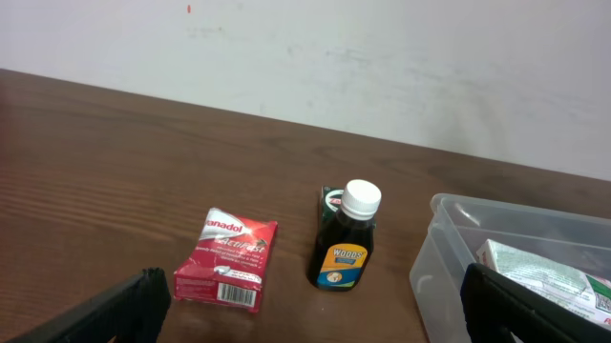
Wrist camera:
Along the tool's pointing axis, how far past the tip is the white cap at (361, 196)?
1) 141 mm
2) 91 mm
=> 1)
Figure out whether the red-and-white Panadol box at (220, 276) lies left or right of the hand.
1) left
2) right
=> 1)
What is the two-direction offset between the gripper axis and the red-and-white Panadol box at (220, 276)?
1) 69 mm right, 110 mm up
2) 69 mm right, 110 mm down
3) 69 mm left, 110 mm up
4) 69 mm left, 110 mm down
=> 4)
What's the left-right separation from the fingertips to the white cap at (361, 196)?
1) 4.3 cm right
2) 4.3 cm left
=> 1)
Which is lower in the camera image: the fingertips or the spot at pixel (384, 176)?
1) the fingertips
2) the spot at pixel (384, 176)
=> 1)
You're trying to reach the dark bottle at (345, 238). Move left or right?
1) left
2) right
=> 2)
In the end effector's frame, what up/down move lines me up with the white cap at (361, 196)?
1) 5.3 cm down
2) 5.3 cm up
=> 1)
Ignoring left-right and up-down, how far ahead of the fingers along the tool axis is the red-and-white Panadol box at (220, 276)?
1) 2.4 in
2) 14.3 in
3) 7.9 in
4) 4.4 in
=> 4)
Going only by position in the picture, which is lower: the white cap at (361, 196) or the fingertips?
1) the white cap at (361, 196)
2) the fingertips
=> 2)
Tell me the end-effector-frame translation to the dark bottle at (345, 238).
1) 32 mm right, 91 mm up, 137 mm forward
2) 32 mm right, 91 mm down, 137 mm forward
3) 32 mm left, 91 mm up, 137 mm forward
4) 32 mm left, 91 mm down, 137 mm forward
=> 2)
